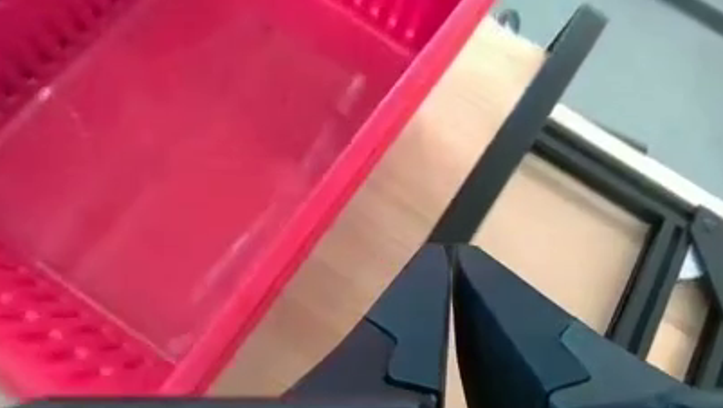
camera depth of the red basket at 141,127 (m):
0.350
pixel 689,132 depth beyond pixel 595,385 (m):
1.394
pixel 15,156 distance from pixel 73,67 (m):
0.061
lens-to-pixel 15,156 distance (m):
0.335
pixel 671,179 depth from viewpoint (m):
0.370
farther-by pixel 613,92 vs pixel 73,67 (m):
1.118
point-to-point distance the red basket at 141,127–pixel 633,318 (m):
0.307
